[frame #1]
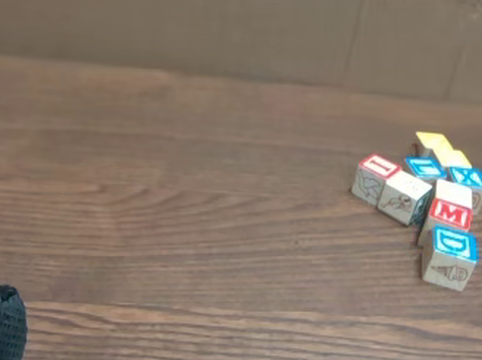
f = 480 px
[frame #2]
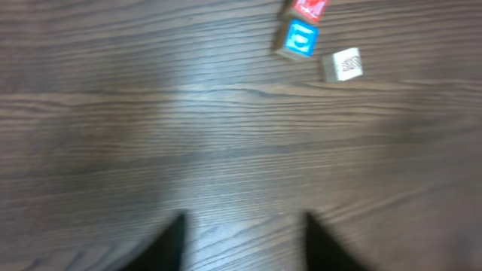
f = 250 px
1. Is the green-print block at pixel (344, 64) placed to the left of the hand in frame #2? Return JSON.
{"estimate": false}
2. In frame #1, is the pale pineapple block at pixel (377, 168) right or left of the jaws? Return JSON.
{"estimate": "right"}
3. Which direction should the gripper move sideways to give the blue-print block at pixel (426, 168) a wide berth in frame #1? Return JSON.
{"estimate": "left"}
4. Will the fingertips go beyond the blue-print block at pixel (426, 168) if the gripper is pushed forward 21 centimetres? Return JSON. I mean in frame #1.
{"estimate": false}
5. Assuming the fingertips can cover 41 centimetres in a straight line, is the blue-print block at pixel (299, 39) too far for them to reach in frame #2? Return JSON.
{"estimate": false}
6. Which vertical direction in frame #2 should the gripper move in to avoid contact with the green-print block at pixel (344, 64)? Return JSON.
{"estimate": "down"}
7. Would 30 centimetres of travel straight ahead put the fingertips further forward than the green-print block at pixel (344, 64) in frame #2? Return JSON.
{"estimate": true}
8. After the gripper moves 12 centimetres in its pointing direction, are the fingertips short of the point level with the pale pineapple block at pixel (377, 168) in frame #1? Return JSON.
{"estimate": true}
